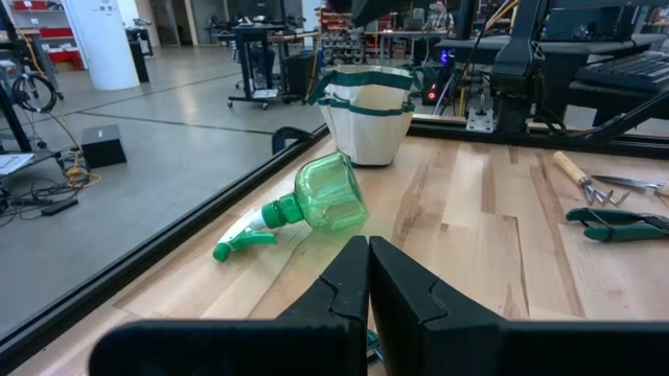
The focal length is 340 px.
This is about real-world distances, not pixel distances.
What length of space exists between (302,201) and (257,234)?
6.1cm

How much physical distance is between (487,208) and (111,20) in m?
6.230

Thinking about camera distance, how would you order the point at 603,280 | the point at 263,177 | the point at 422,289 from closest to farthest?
the point at 422,289, the point at 603,280, the point at 263,177

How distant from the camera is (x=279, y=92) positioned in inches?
179.17

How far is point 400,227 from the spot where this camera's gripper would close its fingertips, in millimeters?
309

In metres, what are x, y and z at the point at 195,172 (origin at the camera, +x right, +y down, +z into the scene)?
(-1.126, -0.144, 2.687)

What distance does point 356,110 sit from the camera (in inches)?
20.27

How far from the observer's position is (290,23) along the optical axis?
4.633 meters

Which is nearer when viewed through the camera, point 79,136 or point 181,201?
point 181,201

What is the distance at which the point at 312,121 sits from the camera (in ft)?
12.420

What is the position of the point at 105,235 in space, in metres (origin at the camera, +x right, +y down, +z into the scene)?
(-1.360, 0.261, 1.962)

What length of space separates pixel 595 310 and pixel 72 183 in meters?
3.243

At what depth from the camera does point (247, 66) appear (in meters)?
4.099

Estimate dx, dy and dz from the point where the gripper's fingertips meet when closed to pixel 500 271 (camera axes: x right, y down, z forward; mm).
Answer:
(152, 61, 225)

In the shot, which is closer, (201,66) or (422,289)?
(422,289)

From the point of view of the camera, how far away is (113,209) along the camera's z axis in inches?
87.86

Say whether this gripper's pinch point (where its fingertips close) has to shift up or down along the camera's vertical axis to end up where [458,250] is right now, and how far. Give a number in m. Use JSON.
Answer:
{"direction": "down", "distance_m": 0.045}

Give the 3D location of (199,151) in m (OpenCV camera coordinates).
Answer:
(-1.272, -0.359, 3.104)

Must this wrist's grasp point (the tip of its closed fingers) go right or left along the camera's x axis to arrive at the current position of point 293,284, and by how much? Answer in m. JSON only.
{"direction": "left", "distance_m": 0.053}

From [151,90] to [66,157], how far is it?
112.39 inches

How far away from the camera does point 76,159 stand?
2.872 metres

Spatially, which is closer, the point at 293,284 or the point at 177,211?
the point at 293,284

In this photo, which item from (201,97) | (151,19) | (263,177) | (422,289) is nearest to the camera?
(422,289)

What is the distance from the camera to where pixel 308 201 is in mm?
373

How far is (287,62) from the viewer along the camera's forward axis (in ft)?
14.213

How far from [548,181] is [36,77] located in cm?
357.9

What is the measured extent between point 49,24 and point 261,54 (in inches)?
149.56
